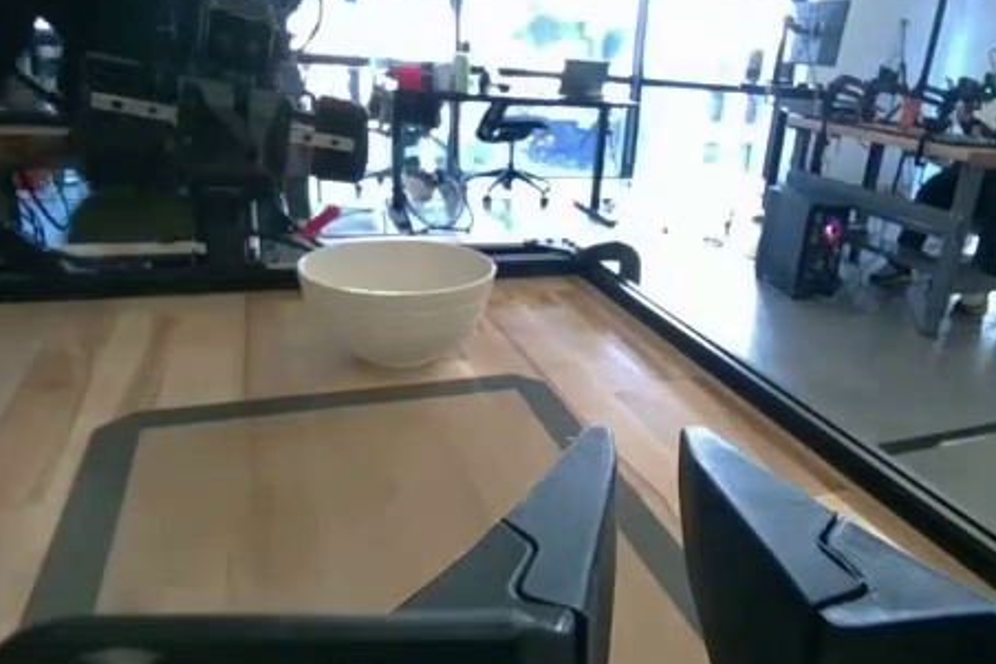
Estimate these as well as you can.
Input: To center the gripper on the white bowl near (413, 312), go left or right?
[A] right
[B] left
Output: [B] left
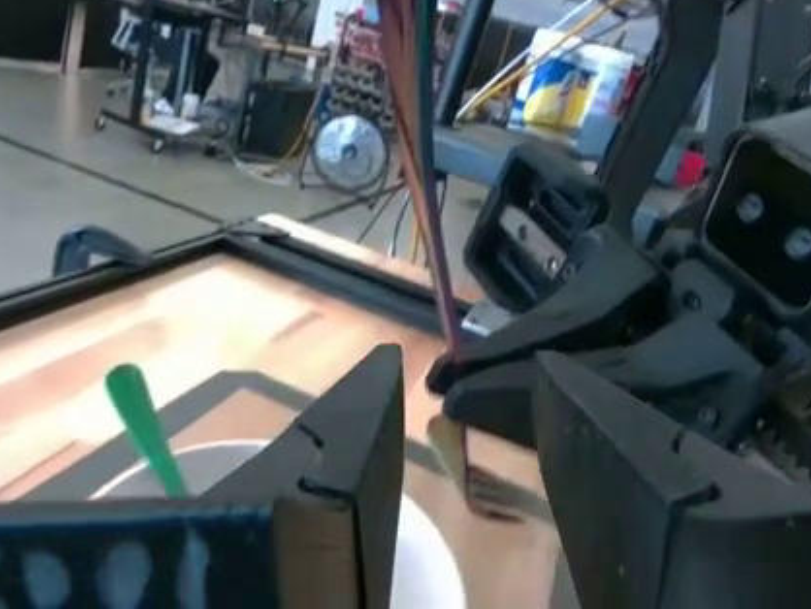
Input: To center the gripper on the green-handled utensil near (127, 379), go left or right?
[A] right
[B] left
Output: [B] left
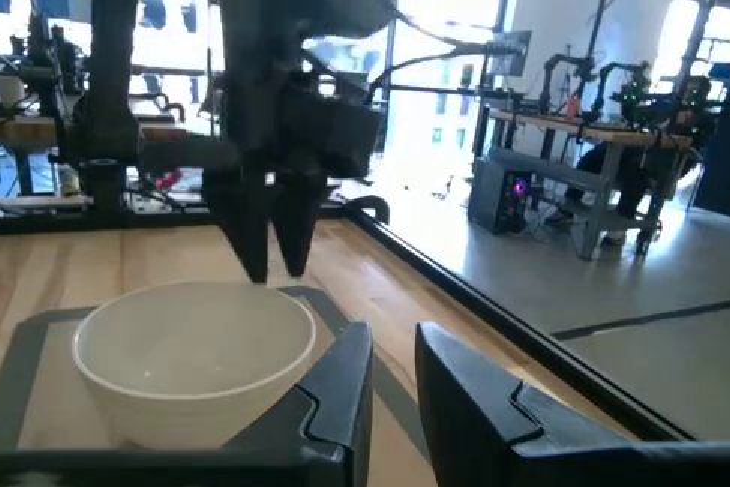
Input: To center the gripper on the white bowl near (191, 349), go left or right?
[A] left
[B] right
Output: [A] left
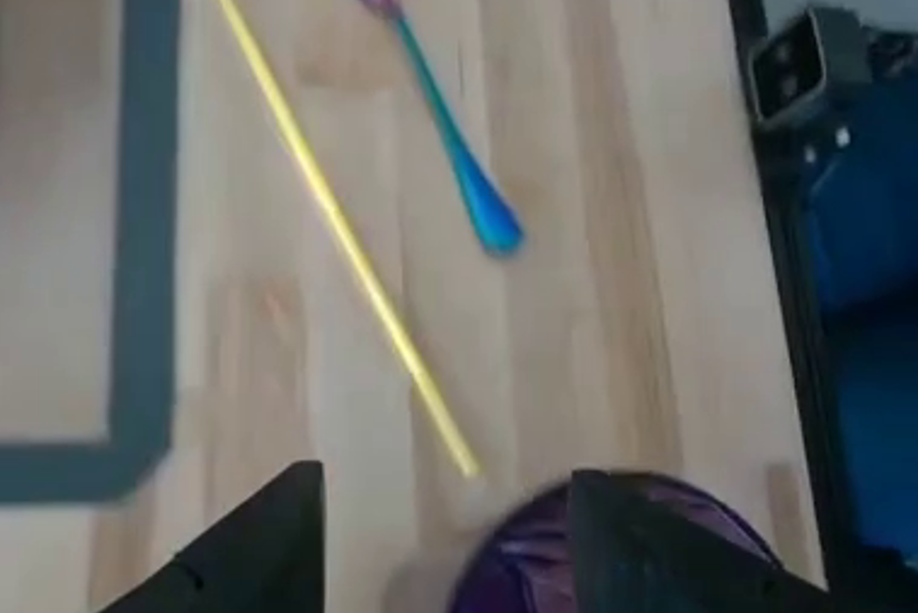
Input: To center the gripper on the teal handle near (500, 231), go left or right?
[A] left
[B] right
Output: [B] right
